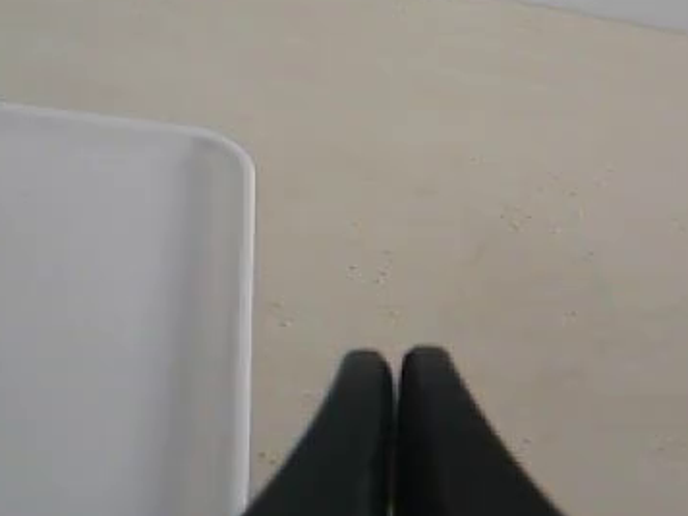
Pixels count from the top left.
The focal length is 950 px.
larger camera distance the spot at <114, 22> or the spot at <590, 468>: The spot at <114, 22>.
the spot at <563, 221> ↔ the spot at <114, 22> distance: 27.0 centimeters.
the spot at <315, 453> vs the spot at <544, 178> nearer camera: The spot at <315, 453>.
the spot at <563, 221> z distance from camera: 47.7 centimeters.
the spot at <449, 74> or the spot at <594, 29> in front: The spot at <449, 74>.
